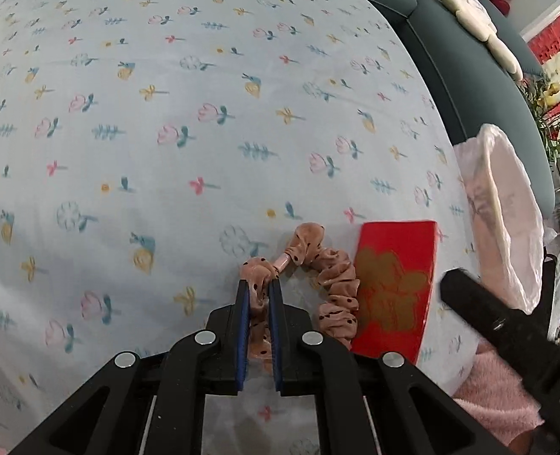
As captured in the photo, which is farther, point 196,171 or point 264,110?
point 264,110

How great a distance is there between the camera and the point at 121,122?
0.135m

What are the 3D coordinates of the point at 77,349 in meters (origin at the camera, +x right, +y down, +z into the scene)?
(-0.107, 0.068, 0.099)

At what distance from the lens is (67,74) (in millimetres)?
126

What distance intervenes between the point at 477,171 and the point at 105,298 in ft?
1.150

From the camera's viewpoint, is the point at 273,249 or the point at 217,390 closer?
the point at 217,390

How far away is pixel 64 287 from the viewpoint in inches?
4.11

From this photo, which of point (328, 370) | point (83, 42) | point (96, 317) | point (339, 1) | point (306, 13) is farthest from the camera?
point (339, 1)

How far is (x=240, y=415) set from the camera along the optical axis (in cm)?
12.0

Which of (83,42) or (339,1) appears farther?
(339,1)

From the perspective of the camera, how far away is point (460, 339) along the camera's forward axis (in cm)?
18.8

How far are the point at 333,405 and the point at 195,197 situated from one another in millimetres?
124

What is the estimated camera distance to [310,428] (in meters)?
0.130

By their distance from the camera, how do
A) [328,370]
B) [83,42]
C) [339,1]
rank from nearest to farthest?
[328,370]
[83,42]
[339,1]

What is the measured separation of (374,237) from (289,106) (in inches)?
4.30

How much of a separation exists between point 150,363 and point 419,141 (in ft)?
0.864

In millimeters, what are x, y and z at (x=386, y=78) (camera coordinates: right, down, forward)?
(116, -156, 229)

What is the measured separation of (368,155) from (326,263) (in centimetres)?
9.7

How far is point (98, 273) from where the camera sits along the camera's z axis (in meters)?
0.114

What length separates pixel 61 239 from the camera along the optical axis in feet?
0.357

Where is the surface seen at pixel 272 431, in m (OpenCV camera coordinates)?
(-0.001, 0.123, 0.123)

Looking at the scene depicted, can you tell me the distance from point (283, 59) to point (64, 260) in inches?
8.57

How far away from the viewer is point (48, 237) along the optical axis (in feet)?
0.347
